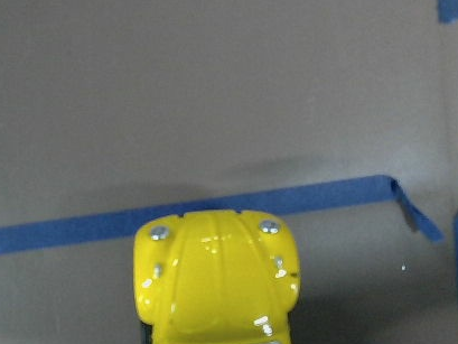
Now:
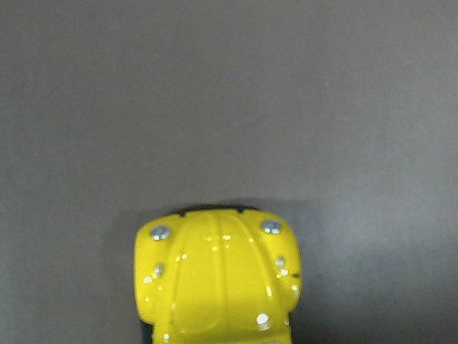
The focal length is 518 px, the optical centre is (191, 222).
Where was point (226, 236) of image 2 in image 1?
moved
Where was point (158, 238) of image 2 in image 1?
moved
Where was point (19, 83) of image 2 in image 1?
[49, 319]
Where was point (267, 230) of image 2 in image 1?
moved
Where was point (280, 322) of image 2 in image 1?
moved
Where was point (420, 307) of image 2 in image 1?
out of view
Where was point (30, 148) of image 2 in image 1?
out of view
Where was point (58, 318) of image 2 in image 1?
out of view
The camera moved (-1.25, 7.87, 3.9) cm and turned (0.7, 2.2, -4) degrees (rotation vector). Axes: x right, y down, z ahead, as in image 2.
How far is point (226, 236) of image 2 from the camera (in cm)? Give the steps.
In image 1: it moved, so can't triangulate
Estimated depth ≈ 14.3 cm
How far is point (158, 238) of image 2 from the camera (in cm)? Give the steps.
In image 1: it moved, so can't triangulate
Estimated depth ≈ 14.5 cm
